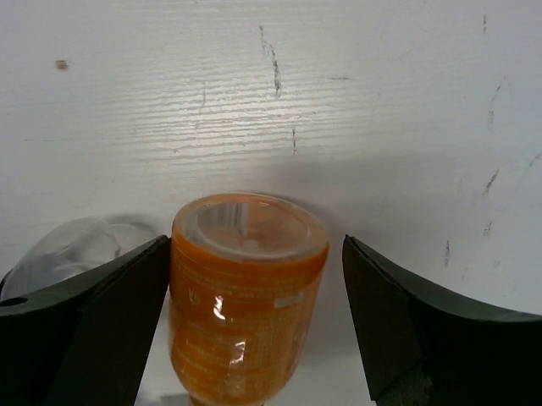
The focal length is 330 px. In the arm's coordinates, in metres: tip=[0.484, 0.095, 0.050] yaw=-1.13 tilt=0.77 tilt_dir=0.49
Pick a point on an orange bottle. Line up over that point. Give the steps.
Orange bottle: at (249, 253)
Where the gripper would land: (257, 244)
Error right in the image ≈ -0.001 m
Error up in the image ≈ 0.004 m
Image right, in the arm's axes = (cos(yaw), sin(yaw)) = (cos(-1.13), sin(-1.13)) = (0.427, -0.904)
Image up, in the arm's axes = (-sin(yaw), cos(yaw)) = (0.904, 0.427)
Move = error right × image right + error up × image up = -0.001 × (0.427, -0.904) + 0.004 × (0.904, 0.427) = (0.003, 0.003) m
Goal = tip + move = (0.484, 0.095) + (0.003, 0.003) = (0.487, 0.098) m
Distance to move = √(0.003² + 0.003²) = 0.004 m
Lined up before moving (within 0.02 m)? 0.004 < 0.02, so yes
